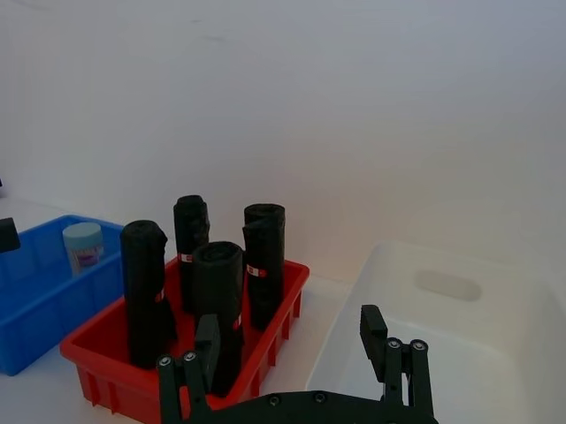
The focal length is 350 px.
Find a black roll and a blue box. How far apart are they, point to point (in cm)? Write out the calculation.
Black roll: at (150, 318), depth: about 35.4 cm
Blue box: at (46, 302), depth: about 37.5 cm
Offset in the image plane: about 12.3 cm
Depth offset = 37.5 - 35.4 = 2.1 cm
Distance = sqrt(offset in the image plane^2 + depth offset^2) = sqrt(12.3^2 + 2.1^2) = 12.5 cm
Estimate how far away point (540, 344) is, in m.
0.35
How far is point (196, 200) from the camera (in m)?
0.42
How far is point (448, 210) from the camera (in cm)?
46.8
